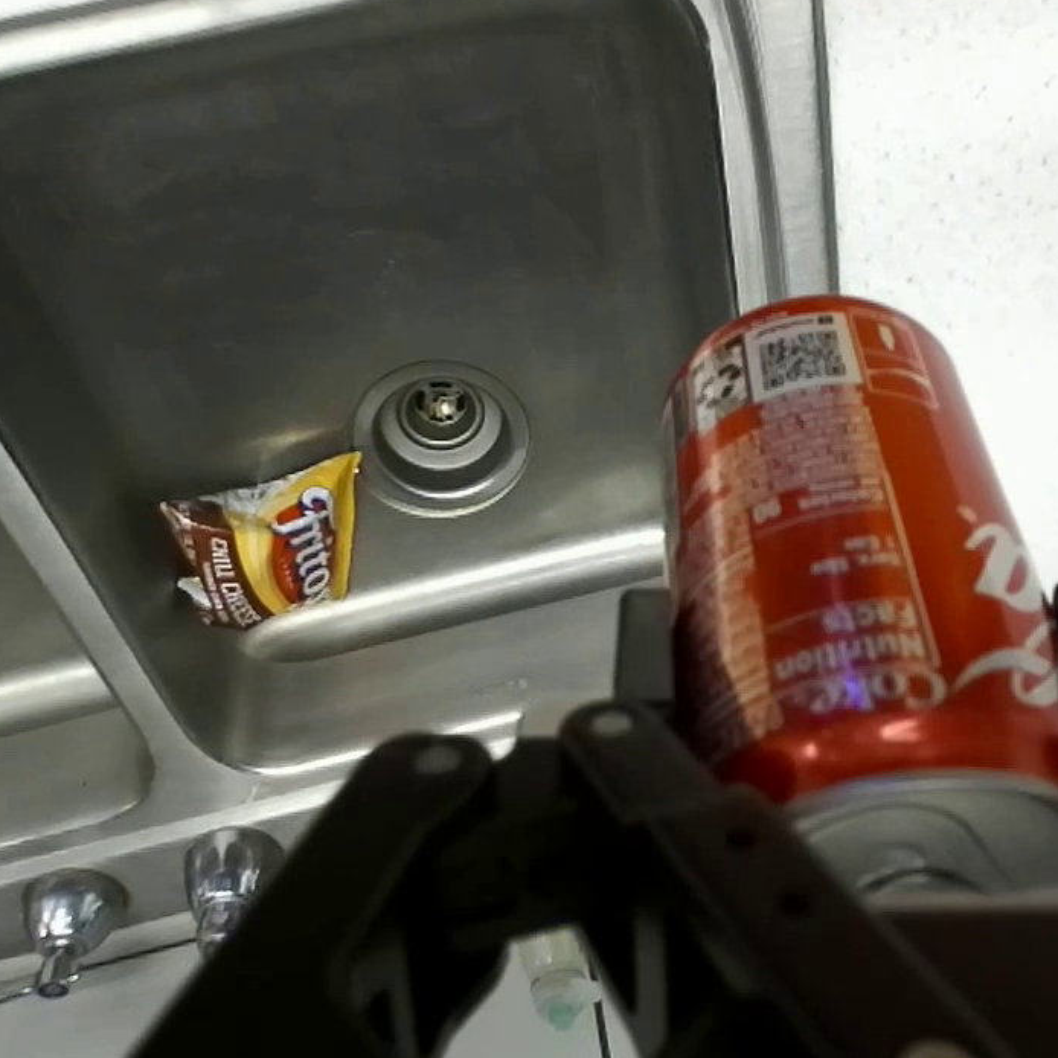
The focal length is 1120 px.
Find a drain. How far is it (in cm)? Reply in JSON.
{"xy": [438, 419], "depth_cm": 68.6}
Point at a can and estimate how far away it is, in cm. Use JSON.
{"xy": [871, 666], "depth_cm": 13.3}
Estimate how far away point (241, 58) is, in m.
0.54
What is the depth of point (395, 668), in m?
0.72
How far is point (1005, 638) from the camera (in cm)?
13.9
